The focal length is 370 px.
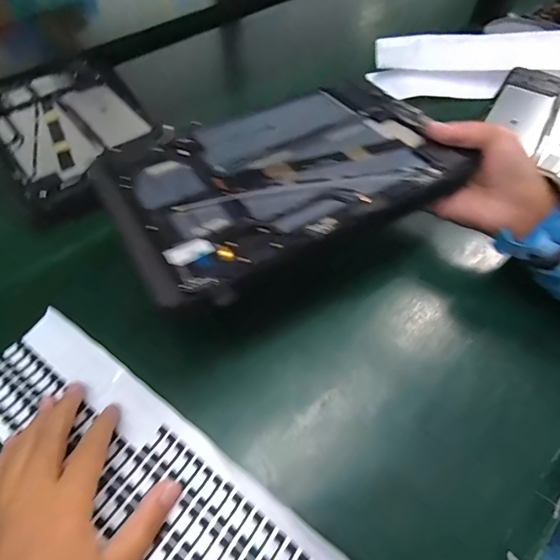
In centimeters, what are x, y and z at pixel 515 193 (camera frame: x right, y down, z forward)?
(16.8, -6.2, 26.7)

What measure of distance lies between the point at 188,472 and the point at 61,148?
1.124 ft

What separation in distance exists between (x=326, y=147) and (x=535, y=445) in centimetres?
25.0

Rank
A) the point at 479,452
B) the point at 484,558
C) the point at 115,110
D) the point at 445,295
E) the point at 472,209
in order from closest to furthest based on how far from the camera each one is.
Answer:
1. the point at 484,558
2. the point at 479,452
3. the point at 472,209
4. the point at 445,295
5. the point at 115,110

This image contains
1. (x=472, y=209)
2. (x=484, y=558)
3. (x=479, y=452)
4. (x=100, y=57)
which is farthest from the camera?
(x=100, y=57)

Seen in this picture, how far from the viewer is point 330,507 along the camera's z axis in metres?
0.221

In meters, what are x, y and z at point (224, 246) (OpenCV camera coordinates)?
(-0.032, -0.019, 0.216)

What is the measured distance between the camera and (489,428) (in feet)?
0.831

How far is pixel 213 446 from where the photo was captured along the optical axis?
0.237 m

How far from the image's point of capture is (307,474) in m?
0.232

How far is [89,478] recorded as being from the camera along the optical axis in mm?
203

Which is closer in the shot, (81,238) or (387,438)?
(387,438)

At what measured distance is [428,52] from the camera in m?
0.491

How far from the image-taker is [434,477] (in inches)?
9.27

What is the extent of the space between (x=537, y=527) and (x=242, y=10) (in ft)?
2.919

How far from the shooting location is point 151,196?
243 millimetres

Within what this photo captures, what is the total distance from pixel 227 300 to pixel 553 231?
230mm

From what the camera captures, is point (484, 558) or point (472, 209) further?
point (472, 209)

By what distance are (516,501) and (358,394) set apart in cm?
11.0

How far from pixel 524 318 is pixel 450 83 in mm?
324

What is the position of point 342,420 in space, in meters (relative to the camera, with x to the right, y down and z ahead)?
(0.042, 0.095, 0.253)

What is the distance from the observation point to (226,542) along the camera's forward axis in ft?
0.693
